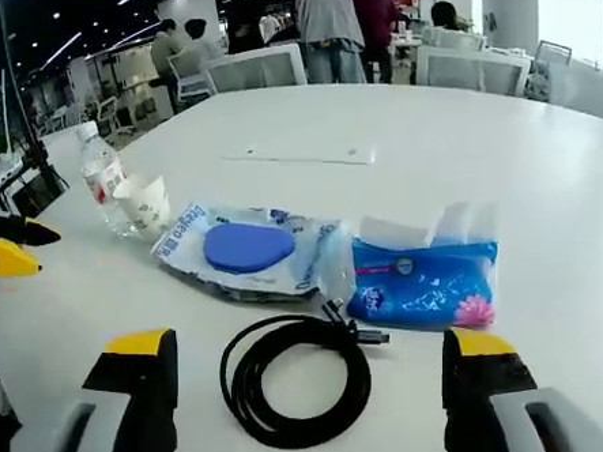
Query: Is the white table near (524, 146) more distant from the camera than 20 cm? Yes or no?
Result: yes
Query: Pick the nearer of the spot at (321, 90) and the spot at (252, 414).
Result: the spot at (252, 414)
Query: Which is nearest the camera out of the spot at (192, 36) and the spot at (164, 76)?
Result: the spot at (192, 36)
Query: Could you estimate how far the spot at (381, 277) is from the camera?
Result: 25 cm
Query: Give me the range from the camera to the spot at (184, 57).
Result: 270 cm
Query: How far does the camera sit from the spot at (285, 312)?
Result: 27 cm
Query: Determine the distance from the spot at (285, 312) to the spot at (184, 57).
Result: 343 cm
